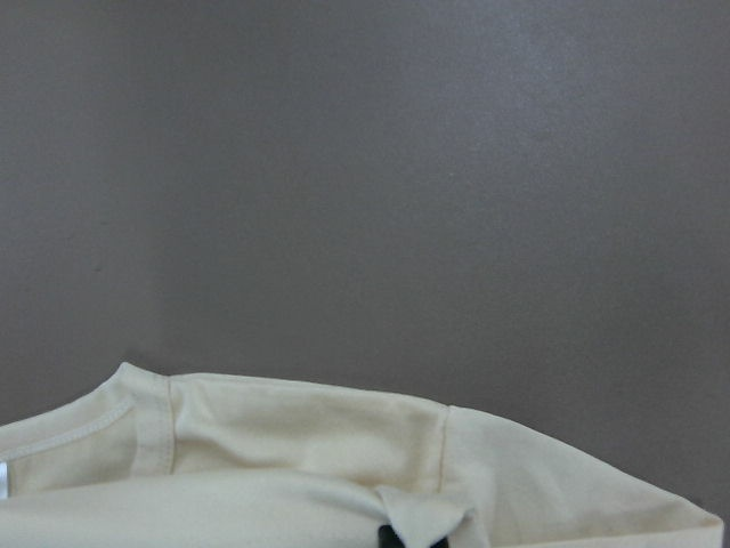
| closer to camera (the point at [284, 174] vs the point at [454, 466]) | point at [454, 466] |
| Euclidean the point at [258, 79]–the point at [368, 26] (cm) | 5 |
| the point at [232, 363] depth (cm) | 22 |
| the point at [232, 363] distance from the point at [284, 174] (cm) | 8 |
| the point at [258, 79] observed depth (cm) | 24 |
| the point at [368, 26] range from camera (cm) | 23 |
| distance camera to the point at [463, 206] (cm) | 21 |
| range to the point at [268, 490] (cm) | 20 |
